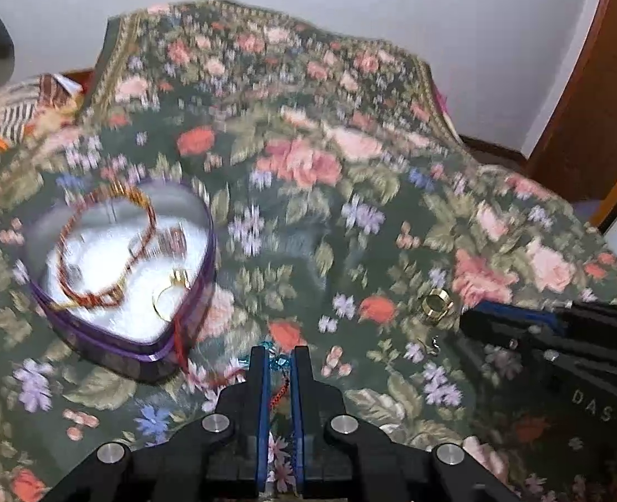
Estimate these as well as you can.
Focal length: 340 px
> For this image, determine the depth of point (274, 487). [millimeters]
112 mm
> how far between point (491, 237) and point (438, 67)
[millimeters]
1638 mm
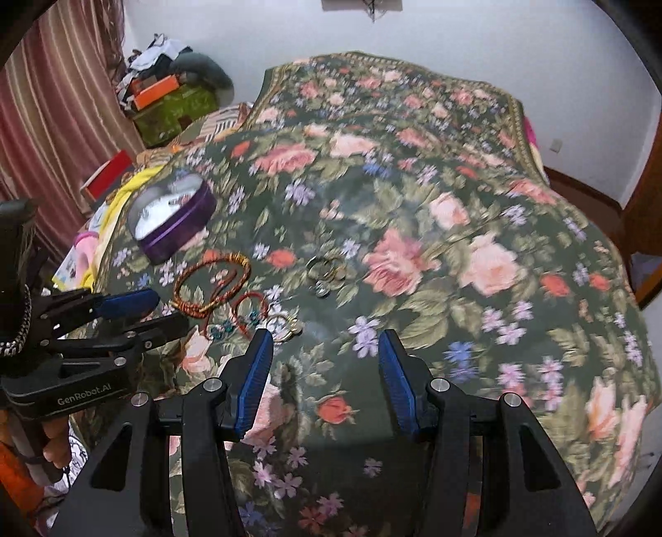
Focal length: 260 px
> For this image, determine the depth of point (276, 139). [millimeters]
265 mm
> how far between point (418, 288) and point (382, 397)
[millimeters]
74 mm
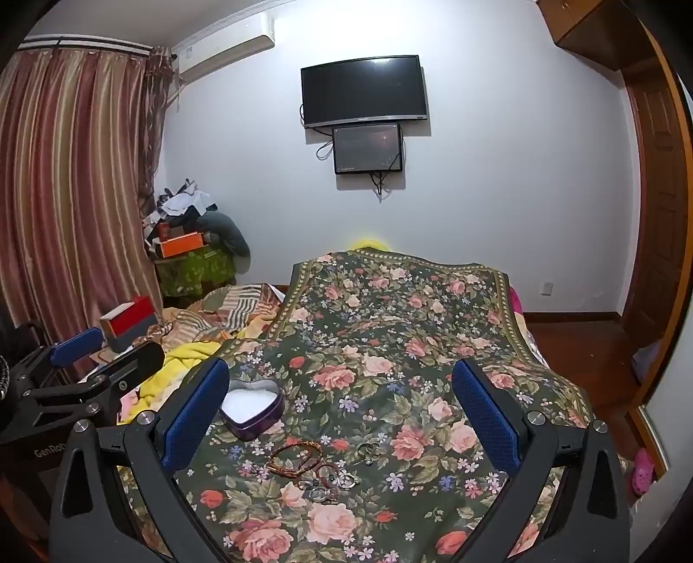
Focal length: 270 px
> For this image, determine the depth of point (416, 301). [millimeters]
761 mm
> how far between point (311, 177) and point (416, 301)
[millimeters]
1154 mm
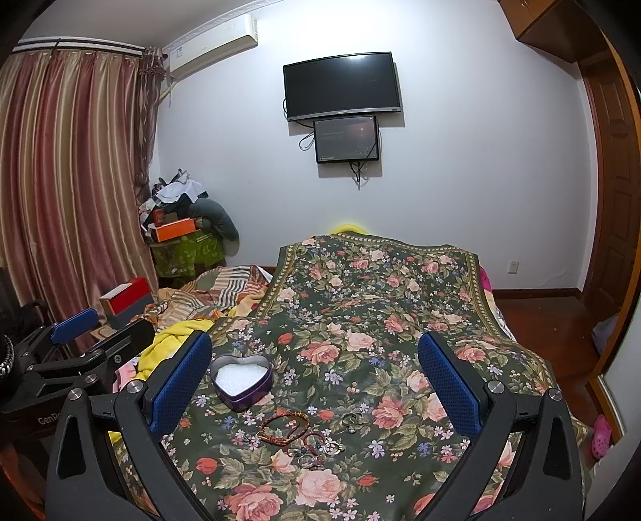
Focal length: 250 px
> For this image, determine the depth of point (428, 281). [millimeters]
753 mm
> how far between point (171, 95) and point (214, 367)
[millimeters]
2389 mm
